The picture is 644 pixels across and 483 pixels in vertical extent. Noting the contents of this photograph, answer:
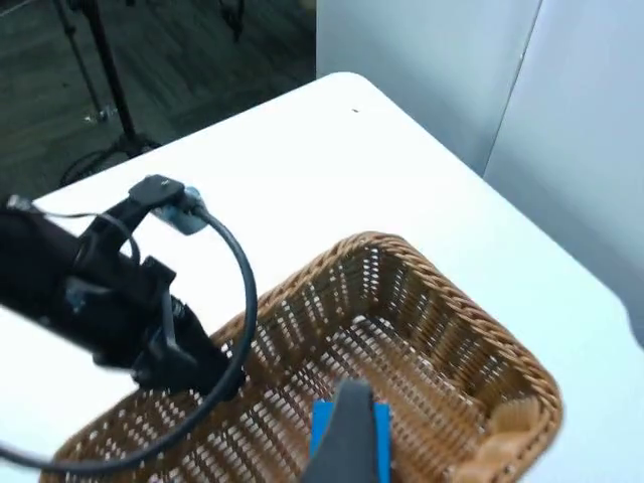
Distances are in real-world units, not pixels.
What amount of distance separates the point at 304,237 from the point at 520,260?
246 millimetres

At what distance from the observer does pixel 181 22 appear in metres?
2.179

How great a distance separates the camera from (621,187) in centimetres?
67.2

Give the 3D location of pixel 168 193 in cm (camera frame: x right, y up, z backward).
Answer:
(-9.2, 4.0, -37.0)

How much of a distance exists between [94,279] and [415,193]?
484 mm

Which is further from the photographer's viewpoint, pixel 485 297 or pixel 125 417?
pixel 485 297

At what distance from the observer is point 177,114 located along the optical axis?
189.6cm

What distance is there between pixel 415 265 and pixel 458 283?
0.170 metres

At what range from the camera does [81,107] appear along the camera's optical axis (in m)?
1.920

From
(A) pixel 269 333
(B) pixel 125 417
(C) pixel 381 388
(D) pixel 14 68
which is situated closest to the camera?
(B) pixel 125 417

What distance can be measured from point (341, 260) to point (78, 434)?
0.244 m

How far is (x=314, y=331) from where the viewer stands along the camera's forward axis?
1.864 ft

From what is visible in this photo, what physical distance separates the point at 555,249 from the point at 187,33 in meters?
1.783

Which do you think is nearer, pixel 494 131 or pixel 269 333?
pixel 269 333

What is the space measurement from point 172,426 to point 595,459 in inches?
15.03

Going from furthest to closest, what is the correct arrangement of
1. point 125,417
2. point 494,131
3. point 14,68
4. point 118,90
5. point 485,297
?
1. point 14,68
2. point 118,90
3. point 494,131
4. point 485,297
5. point 125,417

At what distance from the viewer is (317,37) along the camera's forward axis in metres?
1.035

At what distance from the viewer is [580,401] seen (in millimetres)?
601

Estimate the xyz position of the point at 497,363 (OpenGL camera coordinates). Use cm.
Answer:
(14.3, -8.5, -49.9)

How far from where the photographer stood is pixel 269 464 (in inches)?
21.05

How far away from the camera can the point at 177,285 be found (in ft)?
2.157

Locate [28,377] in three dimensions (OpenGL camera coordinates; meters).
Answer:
(-0.278, -0.113, -0.590)

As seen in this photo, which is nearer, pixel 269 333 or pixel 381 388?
pixel 269 333
